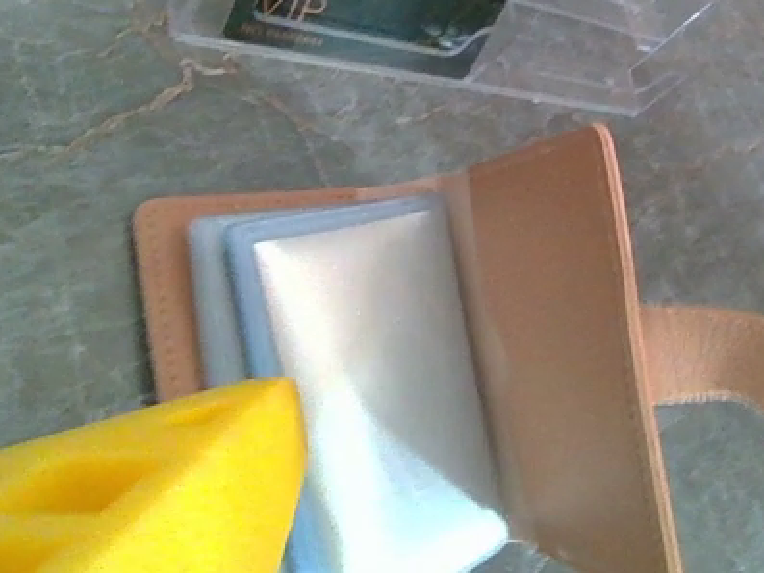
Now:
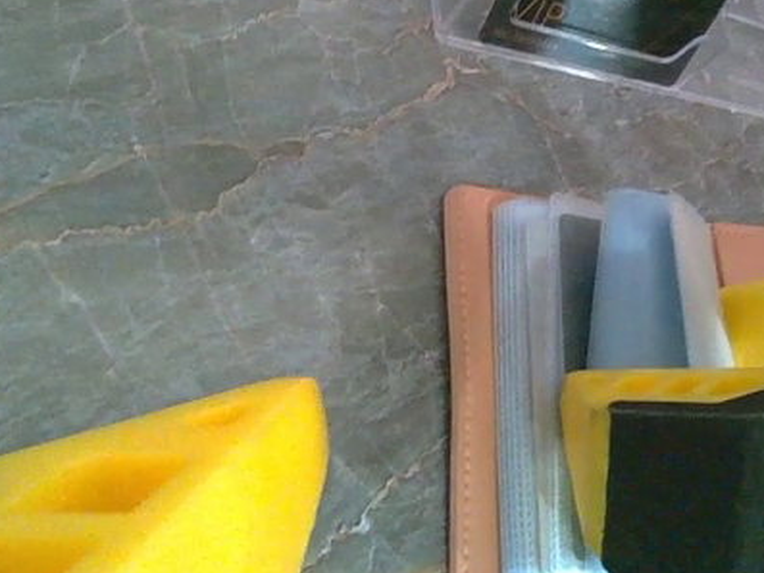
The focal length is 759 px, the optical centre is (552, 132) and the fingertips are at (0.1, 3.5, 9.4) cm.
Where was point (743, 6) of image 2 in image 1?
out of view
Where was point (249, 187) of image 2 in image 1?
out of view
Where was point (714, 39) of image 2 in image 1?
[505, 30]
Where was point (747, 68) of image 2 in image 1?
[554, 55]
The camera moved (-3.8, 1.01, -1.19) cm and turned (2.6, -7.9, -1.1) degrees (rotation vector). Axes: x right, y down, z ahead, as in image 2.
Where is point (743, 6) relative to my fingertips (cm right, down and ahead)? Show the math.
Same point in image 1: out of view, so can't triangulate
Depth ≈ 28.3 cm
Right of the camera = (x − centre x) × depth ÷ focal length = (743 − 552) × 28.3 ÷ 759 = 7.1 cm
Down from the camera = (y − centre y) × depth ÷ focal length = (6 − 132) × 28.3 ÷ 759 = -4.7 cm
From the fingertips = (right, down, depth) − fingertips = (7.1, -4.7, 28.3) − (0.1, 3.5, 9.4) = (7.0, -8.2, 18.9) cm
Between the fingers? no
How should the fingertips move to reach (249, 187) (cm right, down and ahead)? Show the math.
Same point in image 1: out of view, so can't triangulate
Depth ≈ 17.5 cm
Right of the camera = (x − centre x) × depth ÷ focal length = (249 − 552) × 17.5 ÷ 759 = -7.0 cm
Down from the camera = (y − centre y) × depth ÷ focal length = (187 − 132) × 17.5 ÷ 759 = 1.3 cm
From the fingertips = (right, down, depth) − fingertips = (-7.0, 1.3, 17.5) − (0.1, 3.5, 9.4) = (-7.1, -2.2, 8.1) cm
Between the fingers? no
